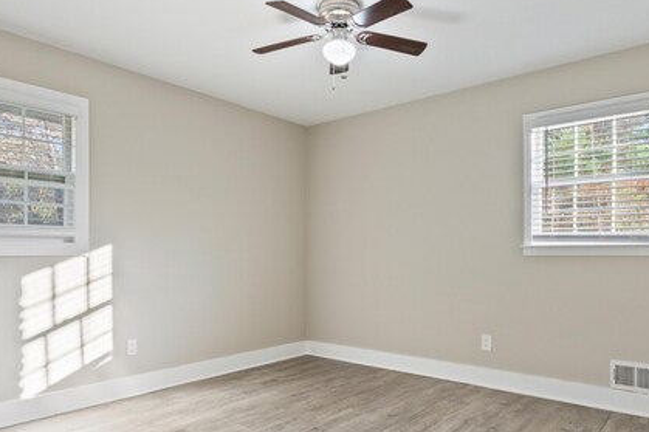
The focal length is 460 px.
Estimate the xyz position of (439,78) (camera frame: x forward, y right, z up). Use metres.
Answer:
(3.99, 0.97, 1.14)

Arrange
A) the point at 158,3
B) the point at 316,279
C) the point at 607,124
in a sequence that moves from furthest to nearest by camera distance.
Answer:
the point at 316,279, the point at 607,124, the point at 158,3

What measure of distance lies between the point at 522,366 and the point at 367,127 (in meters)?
2.74

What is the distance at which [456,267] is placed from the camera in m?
4.14

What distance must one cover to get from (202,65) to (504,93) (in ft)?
8.16

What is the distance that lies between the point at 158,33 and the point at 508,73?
2683 mm

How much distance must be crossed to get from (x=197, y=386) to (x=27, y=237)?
1759 mm

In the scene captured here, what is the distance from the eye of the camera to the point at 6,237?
3162mm

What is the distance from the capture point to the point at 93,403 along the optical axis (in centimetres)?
344

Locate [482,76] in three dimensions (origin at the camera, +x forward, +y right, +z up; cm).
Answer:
(395, 132, 114)

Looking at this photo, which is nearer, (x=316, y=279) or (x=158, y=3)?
(x=158, y=3)

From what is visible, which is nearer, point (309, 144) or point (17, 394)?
point (17, 394)

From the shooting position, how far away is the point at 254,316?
188 inches

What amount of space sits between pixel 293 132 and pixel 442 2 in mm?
2756

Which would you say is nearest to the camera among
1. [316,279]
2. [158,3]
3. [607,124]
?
[158,3]

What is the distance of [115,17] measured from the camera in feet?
10.1

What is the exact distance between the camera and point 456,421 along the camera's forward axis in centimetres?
301

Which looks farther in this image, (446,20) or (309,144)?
(309,144)

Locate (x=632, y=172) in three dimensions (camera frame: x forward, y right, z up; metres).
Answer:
(3.27, 2.19, 0.30)

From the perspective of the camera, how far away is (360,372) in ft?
14.4

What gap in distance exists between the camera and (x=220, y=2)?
2.89 metres

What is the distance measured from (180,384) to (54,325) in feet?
3.80

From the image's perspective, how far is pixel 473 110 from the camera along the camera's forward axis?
415 cm
